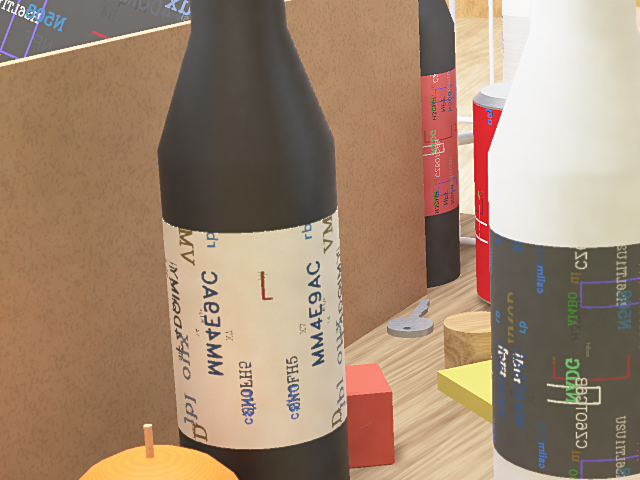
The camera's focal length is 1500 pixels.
What's the depth to the key @ (412, 323) (meters)? Use a full sentence.

Measured from the camera, the key @ (412, 323) is 0.740 m away.

What distance is the spot at pixel (202, 51) from the camera at (meters)? Use a full sentence.

In camera coordinates, the spot at pixel (202, 51) has a depth of 0.485 m.

How much larger is the depth of the spot at pixel (407, 242) than that of the spot at pixel (211, 148) (meters)? Use a full sentence.

Subtracting the depth of the spot at pixel (211, 148) from that of the spot at pixel (407, 242) gives 0.290 m.

